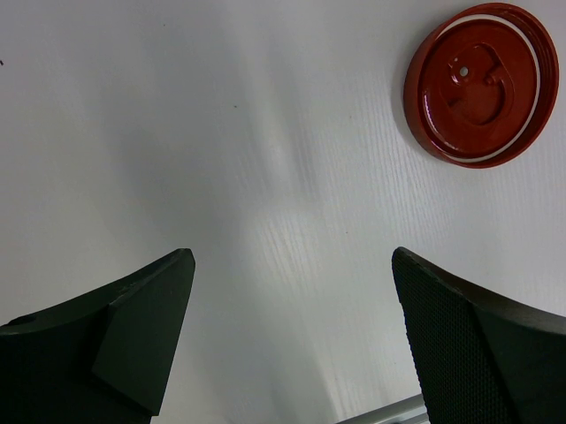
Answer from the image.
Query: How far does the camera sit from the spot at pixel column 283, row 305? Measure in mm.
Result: Approximately 288 mm.
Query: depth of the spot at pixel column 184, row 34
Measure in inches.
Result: Approximately 9.1 in.
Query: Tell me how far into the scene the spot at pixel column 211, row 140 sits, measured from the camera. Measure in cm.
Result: Approximately 25.0 cm.
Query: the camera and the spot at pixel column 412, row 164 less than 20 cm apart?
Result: No.
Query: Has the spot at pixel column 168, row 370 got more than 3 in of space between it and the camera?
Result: Yes.
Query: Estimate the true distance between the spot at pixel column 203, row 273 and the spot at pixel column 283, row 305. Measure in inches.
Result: Approximately 2.8 in.
